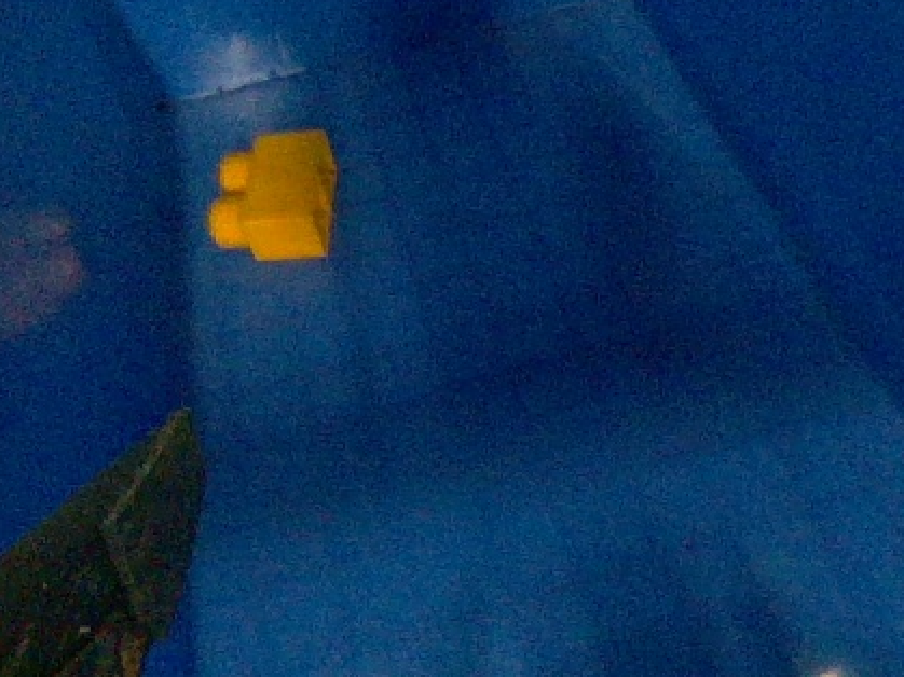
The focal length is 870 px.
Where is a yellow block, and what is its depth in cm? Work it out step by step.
Position in the image: (281, 192)
Opposite edges: (272, 134), (272, 261)
Size in the image = 261 - 134 = 127 px
Real size ≈ 7.0 cm
Distance from the camera = focal length × real size / size in the image = 870 × 7.0 / 127 = 48.0 cm
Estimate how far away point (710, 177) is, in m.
0.464
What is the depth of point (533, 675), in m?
0.320
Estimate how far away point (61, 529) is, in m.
0.078
